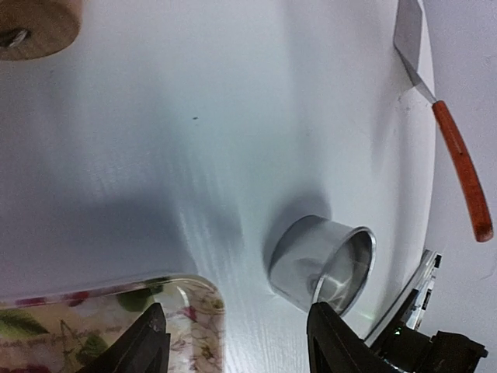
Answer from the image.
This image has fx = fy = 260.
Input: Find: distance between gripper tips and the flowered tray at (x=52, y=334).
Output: roughly 7.7 cm
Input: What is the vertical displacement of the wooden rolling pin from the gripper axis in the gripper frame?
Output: Should be 10.1 cm up.
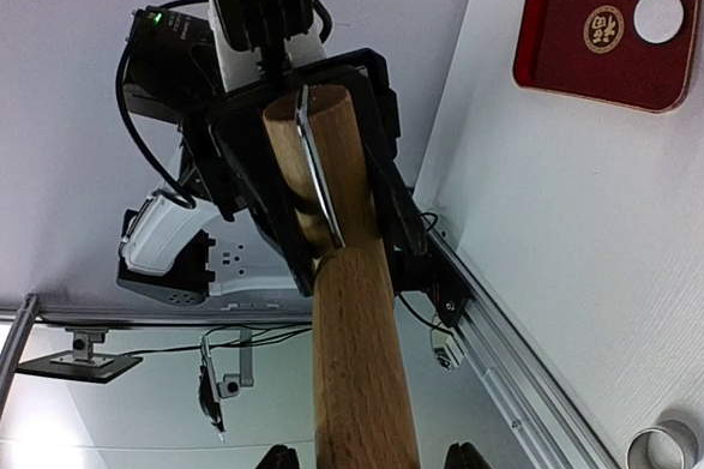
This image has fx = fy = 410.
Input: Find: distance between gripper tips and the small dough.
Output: roughly 41.5 cm
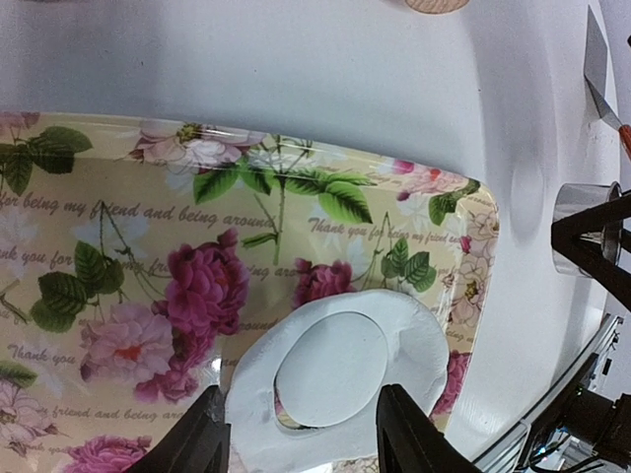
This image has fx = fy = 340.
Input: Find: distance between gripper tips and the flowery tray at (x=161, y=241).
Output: roughly 6.7 cm
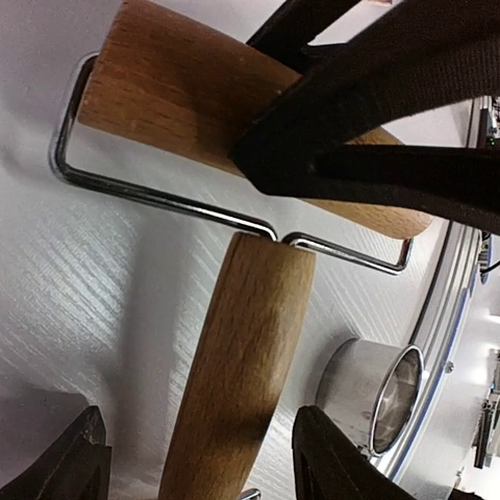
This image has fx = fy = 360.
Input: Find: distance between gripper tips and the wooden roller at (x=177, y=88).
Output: roughly 8.7 cm
